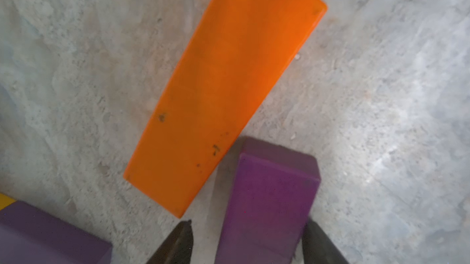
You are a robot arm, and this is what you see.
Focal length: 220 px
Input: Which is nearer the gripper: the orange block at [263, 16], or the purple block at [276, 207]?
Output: the purple block
